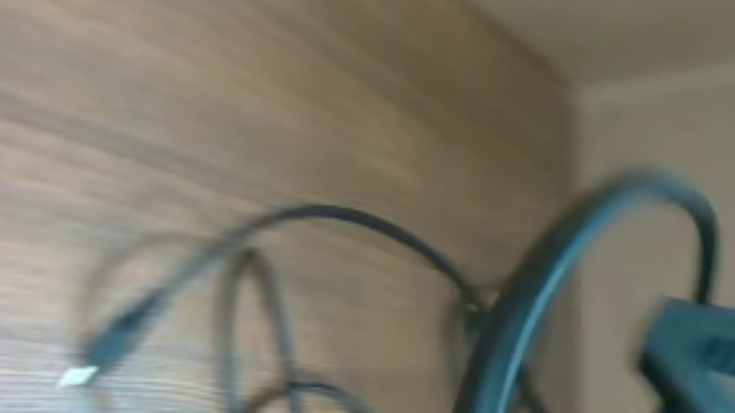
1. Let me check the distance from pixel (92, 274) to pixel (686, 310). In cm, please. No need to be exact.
Close to 31 cm.
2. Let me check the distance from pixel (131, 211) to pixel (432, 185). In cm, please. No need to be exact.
Close to 29 cm.
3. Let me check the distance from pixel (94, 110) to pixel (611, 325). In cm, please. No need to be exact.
Close to 60 cm.
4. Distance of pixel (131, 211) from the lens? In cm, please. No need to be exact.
About 46 cm from the camera.
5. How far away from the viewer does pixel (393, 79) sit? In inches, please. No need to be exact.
26 in from the camera.
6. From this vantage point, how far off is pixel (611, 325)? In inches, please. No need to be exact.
I'd say 34 in.
